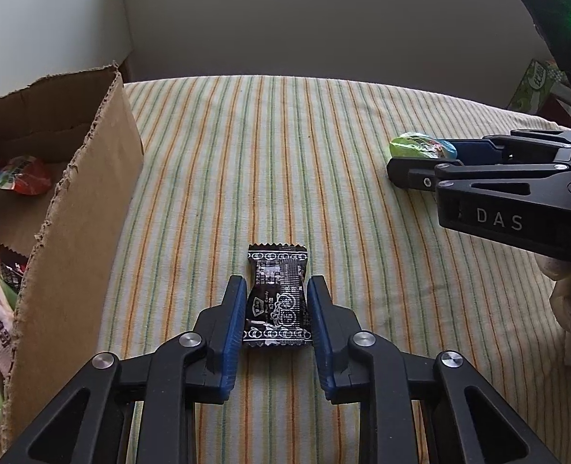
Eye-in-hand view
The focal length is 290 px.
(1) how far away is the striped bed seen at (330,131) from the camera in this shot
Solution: Its depth is about 7.6 inches.
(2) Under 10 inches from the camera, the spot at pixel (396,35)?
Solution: no
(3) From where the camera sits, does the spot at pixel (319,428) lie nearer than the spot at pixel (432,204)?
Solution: yes
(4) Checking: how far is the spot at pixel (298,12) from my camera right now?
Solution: Roughly 19.2 inches.
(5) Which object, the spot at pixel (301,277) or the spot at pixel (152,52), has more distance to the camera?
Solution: The spot at pixel (152,52), by depth.
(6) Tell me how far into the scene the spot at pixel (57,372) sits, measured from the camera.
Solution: Depth: 2.6 inches.
